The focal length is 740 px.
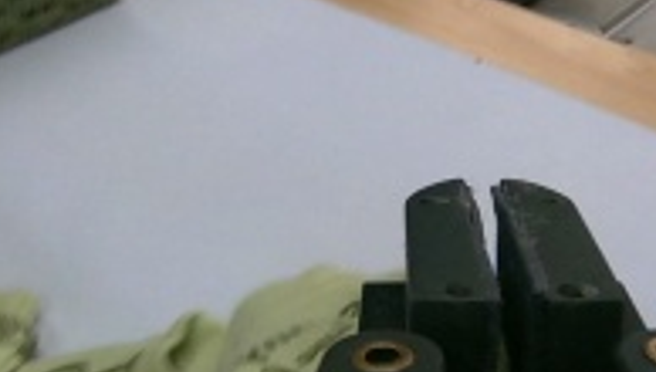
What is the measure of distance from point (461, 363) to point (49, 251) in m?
0.266

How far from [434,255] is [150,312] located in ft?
0.703

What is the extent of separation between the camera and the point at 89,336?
0.279m

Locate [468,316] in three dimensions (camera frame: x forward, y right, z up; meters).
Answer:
(0.080, 0.016, -0.015)

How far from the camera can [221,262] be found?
303 mm

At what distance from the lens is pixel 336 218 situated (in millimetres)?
318

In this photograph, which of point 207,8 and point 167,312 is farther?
point 207,8

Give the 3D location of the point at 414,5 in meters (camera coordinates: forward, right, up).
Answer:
(0.499, 0.059, 0.119)

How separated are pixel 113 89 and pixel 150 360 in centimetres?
20.2

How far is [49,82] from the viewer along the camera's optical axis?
1.351 ft

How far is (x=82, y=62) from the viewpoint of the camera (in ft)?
1.397

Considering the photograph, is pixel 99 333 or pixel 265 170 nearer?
pixel 99 333

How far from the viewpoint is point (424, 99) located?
0.381m

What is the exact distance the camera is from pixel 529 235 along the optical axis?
0.305ft

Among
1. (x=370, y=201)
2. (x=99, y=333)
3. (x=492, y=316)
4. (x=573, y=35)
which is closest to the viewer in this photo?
(x=492, y=316)

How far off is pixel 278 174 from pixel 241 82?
0.259 ft

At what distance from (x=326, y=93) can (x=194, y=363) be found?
0.617ft

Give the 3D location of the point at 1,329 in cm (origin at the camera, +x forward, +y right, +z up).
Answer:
(26.9, -11.2, -5.1)

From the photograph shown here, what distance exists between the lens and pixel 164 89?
0.401m

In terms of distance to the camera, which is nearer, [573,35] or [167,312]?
[167,312]

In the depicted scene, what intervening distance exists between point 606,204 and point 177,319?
0.185m

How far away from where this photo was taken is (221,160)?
0.353m

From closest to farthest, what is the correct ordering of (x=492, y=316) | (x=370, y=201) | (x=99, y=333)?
(x=492, y=316)
(x=99, y=333)
(x=370, y=201)
